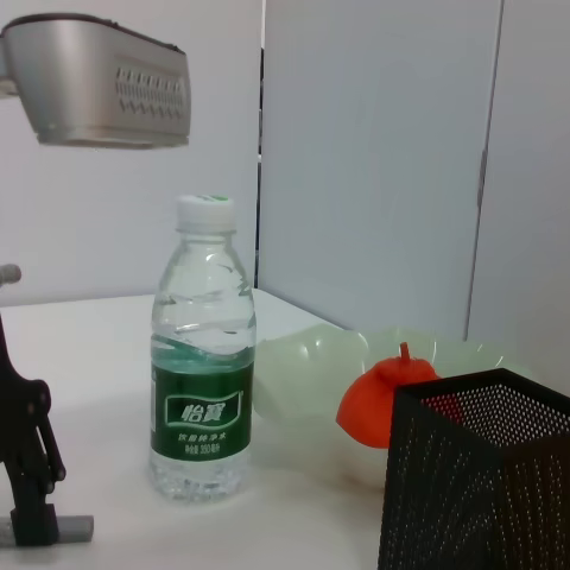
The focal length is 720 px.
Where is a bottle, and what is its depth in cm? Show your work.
Location: (202, 356)
Endpoints: (201, 500), (205, 196)
Span in the image = sqrt((205 - 201)^2 + (500 - 196)^2) = 304 px
Actual span: about 17.8 cm
Depth = focal length * actual span / span in the image = 720 * 17.8 / 304 = 42.2 cm
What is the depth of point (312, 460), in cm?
47.0
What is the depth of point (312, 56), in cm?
80.5
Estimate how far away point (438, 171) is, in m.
0.659
